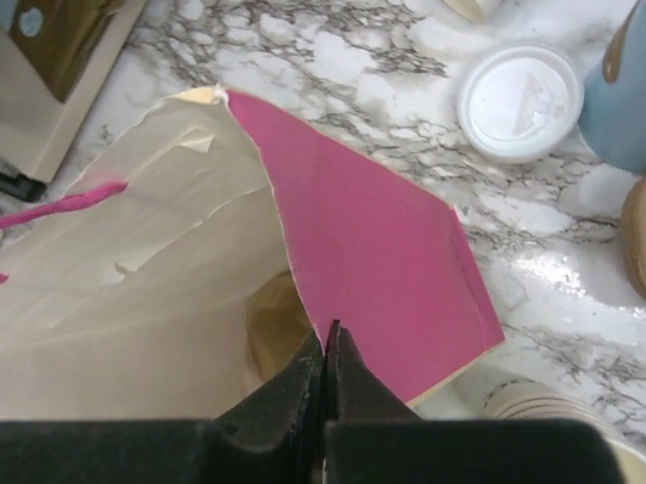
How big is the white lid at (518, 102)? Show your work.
Real span ≈ 9.2 cm
Endpoints: (473, 144), (566, 59)
Span in the image = sqrt((566 - 473)^2 + (144 - 59)^2) = 126 px
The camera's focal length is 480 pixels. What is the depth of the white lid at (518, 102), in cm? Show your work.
Distance from the camera = focal length * real span / span in the image = 480 * 9.2 / 126 = 35.0 cm
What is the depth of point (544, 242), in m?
0.39
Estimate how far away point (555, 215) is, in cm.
39.3
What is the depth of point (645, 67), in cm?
26.5
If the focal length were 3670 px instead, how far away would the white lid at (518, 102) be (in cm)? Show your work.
Distance from the camera = focal length * real span / span in the image = 3670 * 9.2 / 126 = 268.0 cm
